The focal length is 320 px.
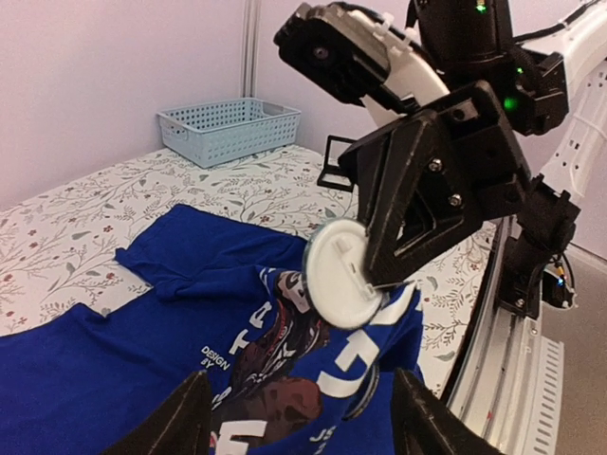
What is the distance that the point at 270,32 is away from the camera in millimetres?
765

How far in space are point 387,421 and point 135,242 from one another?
37.3 centimetres

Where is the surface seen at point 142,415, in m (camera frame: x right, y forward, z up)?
(-0.132, 0.215, -0.161)

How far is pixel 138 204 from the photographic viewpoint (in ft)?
1.621

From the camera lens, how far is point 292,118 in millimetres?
741

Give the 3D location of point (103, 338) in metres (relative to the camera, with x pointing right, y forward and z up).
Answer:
(-0.192, 0.263, -0.113)

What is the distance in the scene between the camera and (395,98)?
160 millimetres

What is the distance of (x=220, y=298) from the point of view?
0.341 meters

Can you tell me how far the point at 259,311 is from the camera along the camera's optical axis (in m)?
0.328

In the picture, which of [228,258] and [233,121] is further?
[233,121]

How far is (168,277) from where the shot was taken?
0.354m

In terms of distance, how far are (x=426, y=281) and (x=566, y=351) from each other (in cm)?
22.2

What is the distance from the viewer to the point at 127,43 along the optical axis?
544 millimetres

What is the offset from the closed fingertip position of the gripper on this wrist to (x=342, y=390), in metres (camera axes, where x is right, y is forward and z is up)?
(0.016, 0.018, -0.012)

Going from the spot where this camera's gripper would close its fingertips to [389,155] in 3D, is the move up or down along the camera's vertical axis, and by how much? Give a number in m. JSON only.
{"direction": "up", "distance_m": 0.083}

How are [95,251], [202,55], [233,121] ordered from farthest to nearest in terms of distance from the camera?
[233,121], [202,55], [95,251]

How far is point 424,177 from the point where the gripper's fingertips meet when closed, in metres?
0.109

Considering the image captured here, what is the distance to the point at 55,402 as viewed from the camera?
0.659 ft

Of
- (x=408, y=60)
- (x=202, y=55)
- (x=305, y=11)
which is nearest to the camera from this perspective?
(x=305, y=11)

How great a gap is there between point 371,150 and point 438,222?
2.01 inches

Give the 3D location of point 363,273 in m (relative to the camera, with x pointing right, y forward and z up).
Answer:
(0.025, 0.123, -0.020)

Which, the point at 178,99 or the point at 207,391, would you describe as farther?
the point at 178,99

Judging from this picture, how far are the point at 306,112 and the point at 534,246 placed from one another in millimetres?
617

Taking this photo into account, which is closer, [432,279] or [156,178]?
[432,279]

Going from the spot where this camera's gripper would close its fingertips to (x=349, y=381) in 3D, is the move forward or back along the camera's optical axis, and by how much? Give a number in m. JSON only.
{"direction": "forward", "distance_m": 0.019}

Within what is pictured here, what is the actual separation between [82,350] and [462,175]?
0.349 metres

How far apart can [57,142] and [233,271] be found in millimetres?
483
